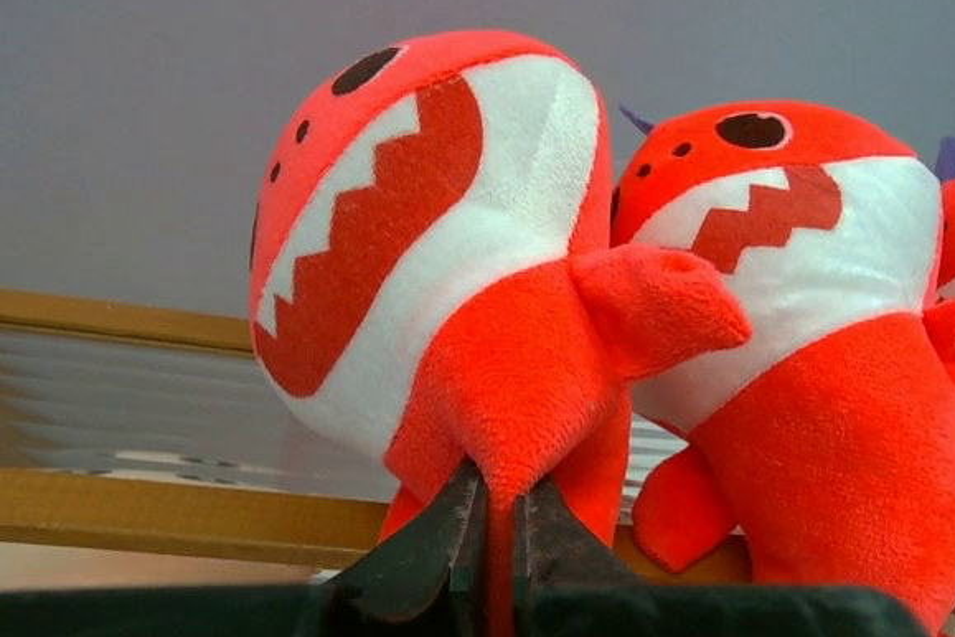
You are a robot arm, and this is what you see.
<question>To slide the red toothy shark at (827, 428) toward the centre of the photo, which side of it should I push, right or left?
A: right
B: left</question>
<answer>A: right</answer>
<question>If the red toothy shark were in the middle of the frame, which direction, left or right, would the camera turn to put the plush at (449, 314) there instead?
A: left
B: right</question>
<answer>A: left</answer>
